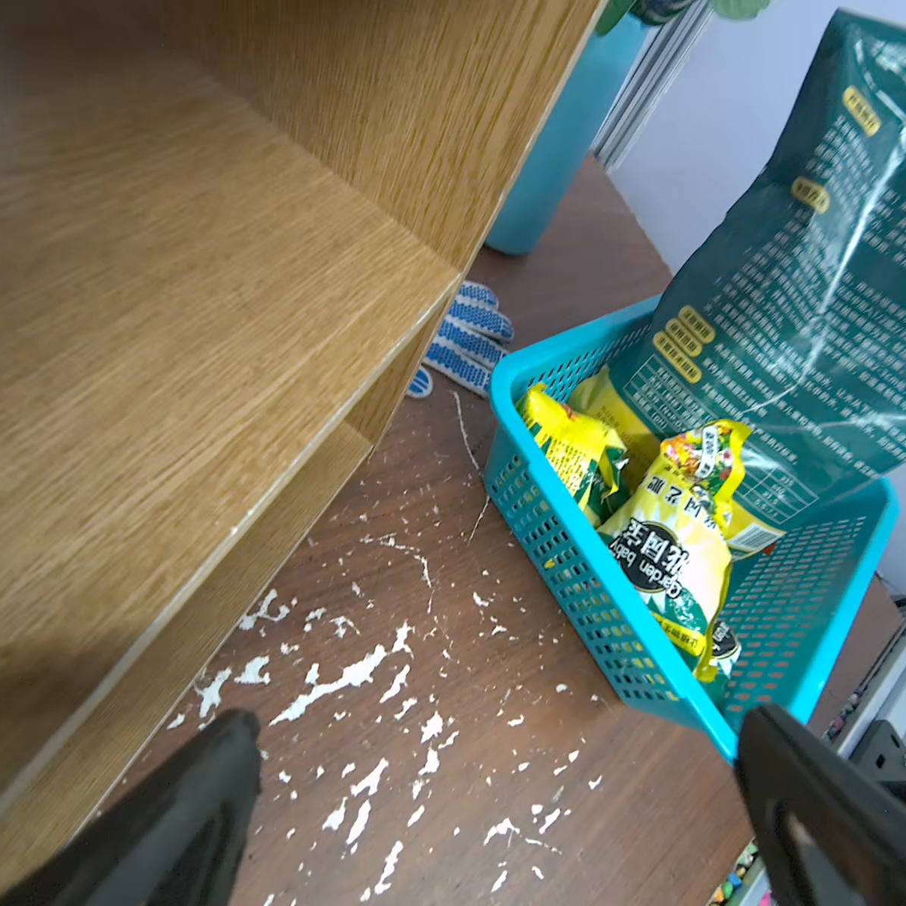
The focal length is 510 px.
**How far forward is the blue-dotted work glove, measured from the fingertips along where the gripper points?**
37.2 centimetres.

**Relative to the TCP, is the blue-dotted work glove off to the right?**
No.

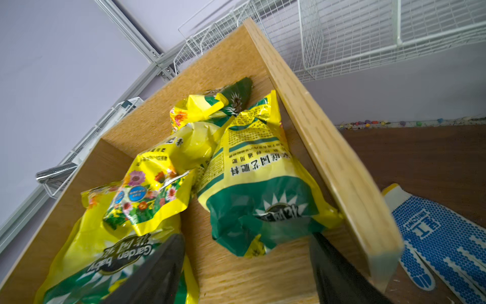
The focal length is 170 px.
**How far forward is the blue glove, measured from the fingertips along where the gripper points?**
13.8 centimetres.

**Relative to the TCP, is the blue glove off to the right?**
Yes.

